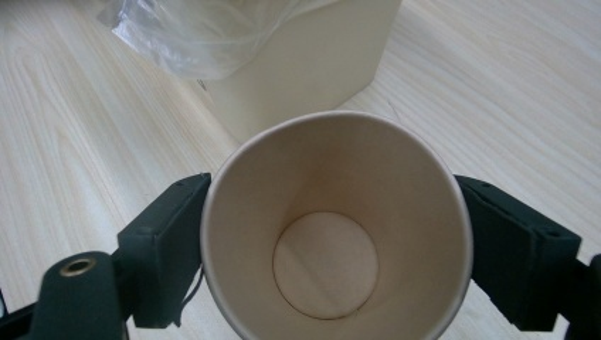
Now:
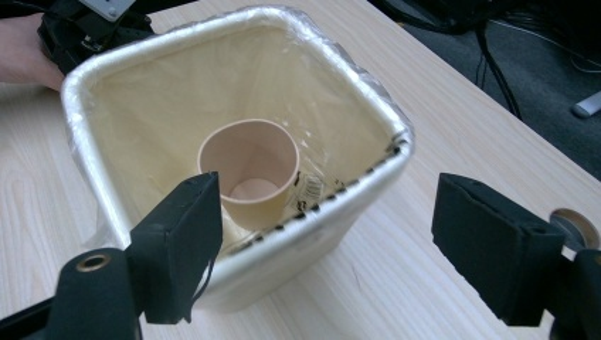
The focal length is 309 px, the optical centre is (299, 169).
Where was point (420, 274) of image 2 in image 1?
[463, 103]
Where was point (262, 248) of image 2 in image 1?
out of view
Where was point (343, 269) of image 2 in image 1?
[379, 105]
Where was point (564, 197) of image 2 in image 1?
out of view
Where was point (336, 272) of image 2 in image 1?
[372, 108]
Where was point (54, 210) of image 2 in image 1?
[69, 77]
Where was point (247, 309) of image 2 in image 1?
hidden
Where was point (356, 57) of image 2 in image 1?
out of view
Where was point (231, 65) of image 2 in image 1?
out of view
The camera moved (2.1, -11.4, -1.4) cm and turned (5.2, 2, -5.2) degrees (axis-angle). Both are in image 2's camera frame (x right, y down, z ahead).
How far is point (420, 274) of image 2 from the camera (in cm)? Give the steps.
Match in image 1: (463, 103)
Lens distortion: small
With the camera's turn undone = (463, 103) rotated by (-5.2, -2, 5.2) degrees = (451, 147)
Shift in y = 147 - 274 = -127 px
Pixels from centre = 147 - 169 = -22 px
Depth = (focal length · move down - pixels from centre · move ahead) / shift = (309 · (-11.4) - (-22) · (-1.4)) / (-127) = (-3522.6 - 30.8) / (-127) = -3553.4 / (-127) = 28.0 cm
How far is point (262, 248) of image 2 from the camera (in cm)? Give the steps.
Match in image 1: out of view, so can't triangulate
Estimated depth ≈ 12.9 cm
